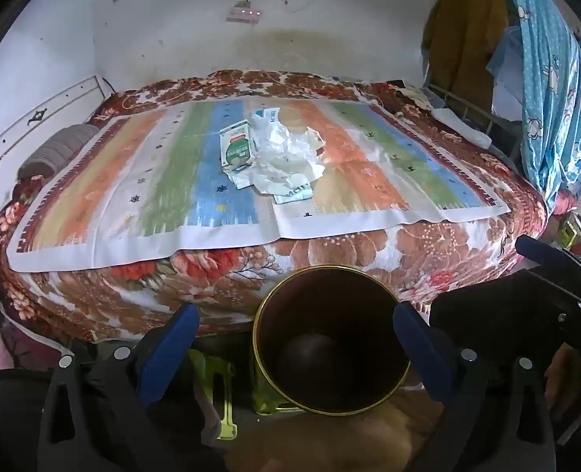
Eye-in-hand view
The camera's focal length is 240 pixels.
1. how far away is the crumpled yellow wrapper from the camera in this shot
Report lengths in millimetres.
no crumpled yellow wrapper in this image
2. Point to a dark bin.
[332, 347]
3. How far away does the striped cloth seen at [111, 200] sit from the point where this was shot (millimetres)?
399 mm
